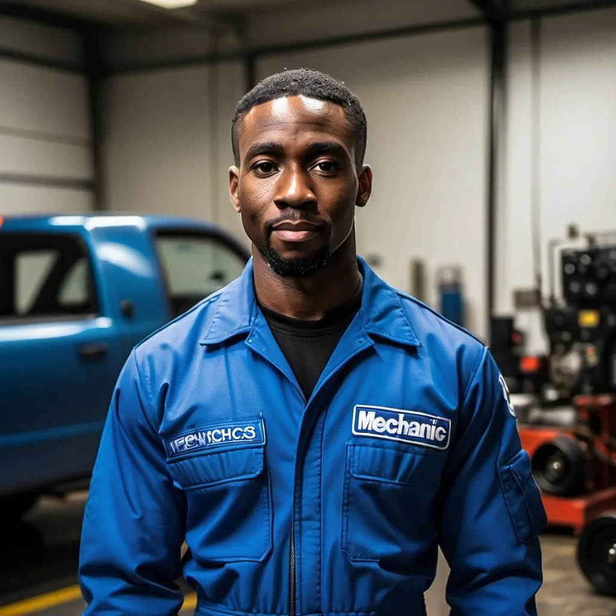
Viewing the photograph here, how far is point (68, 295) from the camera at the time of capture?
19.8 ft

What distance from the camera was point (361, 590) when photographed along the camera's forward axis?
1.67 m

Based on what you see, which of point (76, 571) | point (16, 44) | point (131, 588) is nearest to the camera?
point (131, 588)

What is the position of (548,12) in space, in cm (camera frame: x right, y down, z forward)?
(239, -294, 931)

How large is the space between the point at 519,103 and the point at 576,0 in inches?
43.5

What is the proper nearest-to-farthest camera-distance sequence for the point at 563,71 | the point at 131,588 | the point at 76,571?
the point at 131,588 → the point at 76,571 → the point at 563,71

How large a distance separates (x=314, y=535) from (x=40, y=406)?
360 centimetres

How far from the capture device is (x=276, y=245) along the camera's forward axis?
1.73m

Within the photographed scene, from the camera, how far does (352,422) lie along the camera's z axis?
1720mm

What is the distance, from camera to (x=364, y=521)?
1.69 meters

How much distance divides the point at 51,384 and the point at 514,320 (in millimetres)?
5556

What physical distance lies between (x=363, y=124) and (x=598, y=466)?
470 cm

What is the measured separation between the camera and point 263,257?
71.8 inches

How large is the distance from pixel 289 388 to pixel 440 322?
35 centimetres

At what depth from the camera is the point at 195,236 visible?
600 cm

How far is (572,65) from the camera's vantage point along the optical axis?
916 cm

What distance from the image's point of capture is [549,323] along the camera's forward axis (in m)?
6.80

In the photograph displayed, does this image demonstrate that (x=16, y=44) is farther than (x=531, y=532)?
Yes

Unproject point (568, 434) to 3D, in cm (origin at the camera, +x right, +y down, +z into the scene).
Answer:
(163, 79, 585)

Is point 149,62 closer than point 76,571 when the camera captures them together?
No

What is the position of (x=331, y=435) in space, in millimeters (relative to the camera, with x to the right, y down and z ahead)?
(44, 234, 1722)

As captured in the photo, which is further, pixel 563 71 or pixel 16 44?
pixel 16 44

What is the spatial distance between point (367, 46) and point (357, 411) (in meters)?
9.30
